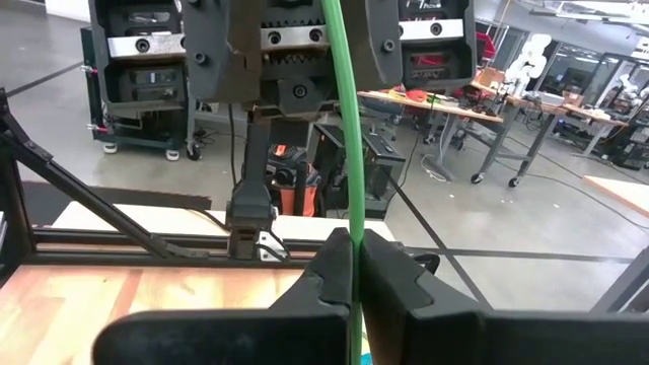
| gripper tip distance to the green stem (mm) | 64 |
